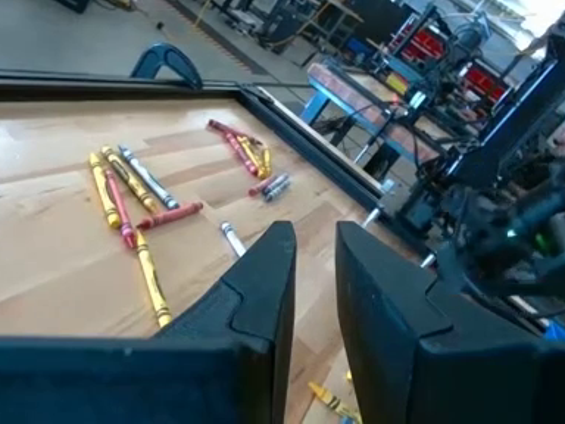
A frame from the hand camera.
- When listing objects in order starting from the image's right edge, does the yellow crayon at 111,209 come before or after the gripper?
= after
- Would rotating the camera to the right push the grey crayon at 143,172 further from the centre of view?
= yes
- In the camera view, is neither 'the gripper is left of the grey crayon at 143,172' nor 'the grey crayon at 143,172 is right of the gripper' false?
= no
